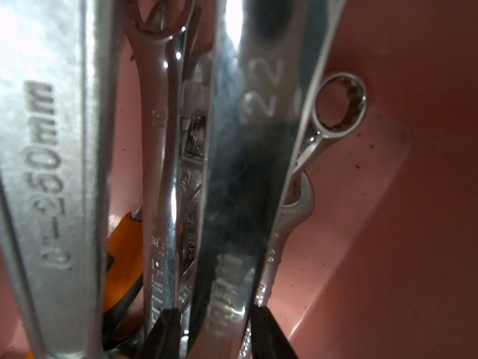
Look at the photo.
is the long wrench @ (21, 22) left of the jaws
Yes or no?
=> Yes
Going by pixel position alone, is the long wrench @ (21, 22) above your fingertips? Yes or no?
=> Yes
